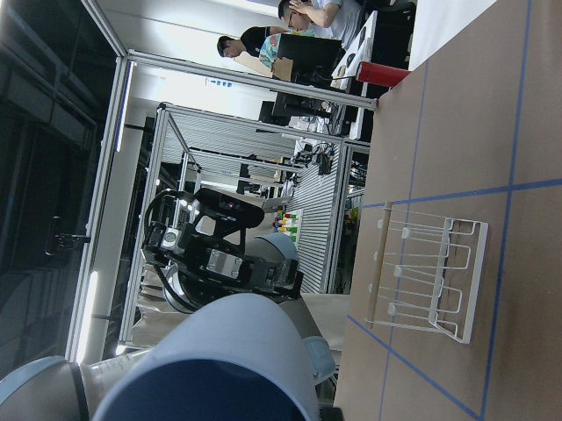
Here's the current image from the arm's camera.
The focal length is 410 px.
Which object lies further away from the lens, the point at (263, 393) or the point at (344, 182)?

the point at (344, 182)

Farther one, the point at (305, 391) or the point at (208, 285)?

the point at (208, 285)

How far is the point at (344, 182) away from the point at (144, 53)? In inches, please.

approximately 44.2 inches

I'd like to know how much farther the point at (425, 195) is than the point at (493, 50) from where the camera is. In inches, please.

approximately 7.8 inches

